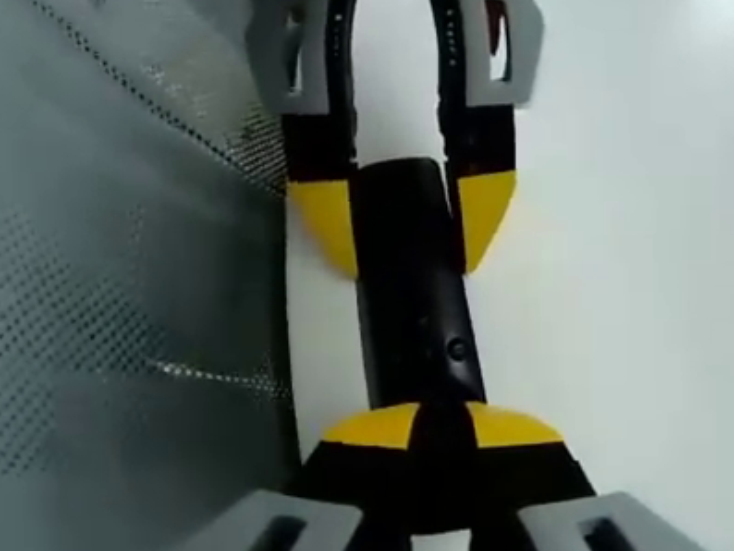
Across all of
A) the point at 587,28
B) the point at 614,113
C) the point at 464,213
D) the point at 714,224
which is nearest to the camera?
the point at 464,213

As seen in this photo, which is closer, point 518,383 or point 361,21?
point 518,383

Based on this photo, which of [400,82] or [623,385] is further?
[400,82]

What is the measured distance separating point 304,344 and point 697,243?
0.199 metres

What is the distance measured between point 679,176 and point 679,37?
0.171 m

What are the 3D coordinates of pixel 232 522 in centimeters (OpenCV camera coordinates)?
(-2.5, 4.3, 5.5)

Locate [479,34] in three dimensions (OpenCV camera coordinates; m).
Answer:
(0.030, -0.070, 0.094)

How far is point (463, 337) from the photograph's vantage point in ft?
0.475

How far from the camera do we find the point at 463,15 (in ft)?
0.298

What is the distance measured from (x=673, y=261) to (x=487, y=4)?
5.90 inches

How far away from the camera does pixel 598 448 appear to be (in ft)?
0.419

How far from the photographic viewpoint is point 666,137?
0.556 ft

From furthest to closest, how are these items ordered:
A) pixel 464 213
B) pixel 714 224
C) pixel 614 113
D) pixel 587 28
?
pixel 587 28 > pixel 614 113 > pixel 714 224 > pixel 464 213

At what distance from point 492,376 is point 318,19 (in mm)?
140

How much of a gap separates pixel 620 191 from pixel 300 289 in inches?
6.38

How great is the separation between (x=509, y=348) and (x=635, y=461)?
78mm

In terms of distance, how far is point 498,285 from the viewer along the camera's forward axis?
15.6cm

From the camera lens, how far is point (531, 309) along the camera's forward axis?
0.151 metres

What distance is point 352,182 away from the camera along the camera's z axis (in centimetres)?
12.9

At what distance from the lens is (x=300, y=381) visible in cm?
15.4

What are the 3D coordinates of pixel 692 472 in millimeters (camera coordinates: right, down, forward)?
(138, 97, 113)

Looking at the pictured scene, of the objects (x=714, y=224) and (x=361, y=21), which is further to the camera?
(x=361, y=21)

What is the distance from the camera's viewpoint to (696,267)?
144 mm
